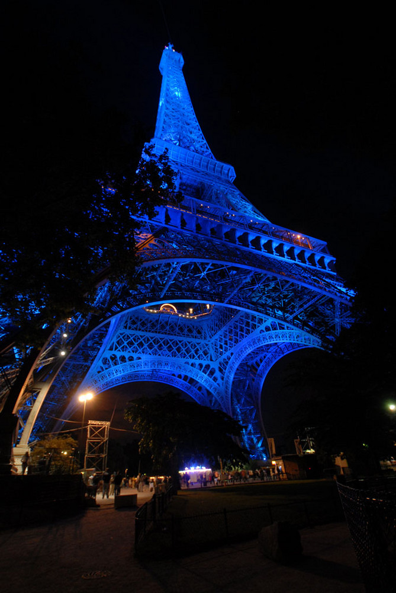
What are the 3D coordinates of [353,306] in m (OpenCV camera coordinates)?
(6.48, 0.41, 12.05)

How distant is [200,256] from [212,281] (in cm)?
823

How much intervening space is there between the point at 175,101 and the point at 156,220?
3975 cm

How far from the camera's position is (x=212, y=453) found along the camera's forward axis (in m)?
21.9

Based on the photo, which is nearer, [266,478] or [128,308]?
[128,308]

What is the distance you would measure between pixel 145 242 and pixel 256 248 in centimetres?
1278

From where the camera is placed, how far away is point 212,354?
4431 centimetres

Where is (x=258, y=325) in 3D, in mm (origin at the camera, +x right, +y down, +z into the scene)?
(7312, 3477, 35062)

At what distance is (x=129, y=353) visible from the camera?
3922 centimetres

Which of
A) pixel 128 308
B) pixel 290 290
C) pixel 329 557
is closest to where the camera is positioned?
pixel 329 557

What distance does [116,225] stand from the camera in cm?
910

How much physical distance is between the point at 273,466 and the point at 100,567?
39.3m

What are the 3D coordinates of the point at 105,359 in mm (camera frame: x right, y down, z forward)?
(-11941, 8075, 37438)

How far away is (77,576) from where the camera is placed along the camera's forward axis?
5.30 meters

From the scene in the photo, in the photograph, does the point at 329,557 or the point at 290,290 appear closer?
the point at 329,557

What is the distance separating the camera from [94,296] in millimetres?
10336

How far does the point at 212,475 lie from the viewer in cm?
4378

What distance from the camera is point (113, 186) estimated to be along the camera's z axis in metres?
8.92

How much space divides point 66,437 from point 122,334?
1376 centimetres

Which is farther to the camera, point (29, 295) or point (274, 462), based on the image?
point (274, 462)

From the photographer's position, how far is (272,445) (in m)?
46.8

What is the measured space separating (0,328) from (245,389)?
35449 millimetres

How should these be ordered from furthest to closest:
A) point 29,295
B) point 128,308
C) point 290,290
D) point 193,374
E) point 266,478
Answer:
point 193,374 → point 266,478 → point 290,290 → point 128,308 → point 29,295
